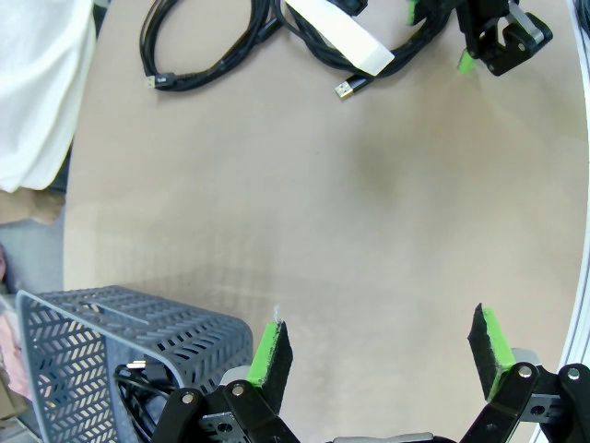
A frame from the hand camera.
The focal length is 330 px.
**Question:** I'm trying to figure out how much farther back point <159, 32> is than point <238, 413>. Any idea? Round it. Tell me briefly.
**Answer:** by 25 centimeters

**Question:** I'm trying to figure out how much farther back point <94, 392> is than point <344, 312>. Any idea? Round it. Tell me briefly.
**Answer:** by 5 centimeters

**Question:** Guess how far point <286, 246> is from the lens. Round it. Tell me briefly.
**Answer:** 29 centimeters, roughly.

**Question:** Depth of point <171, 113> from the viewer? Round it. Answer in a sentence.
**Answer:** Its depth is about 33 centimeters.

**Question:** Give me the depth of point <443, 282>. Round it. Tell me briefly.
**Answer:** Roughly 26 centimeters from the viewpoint.

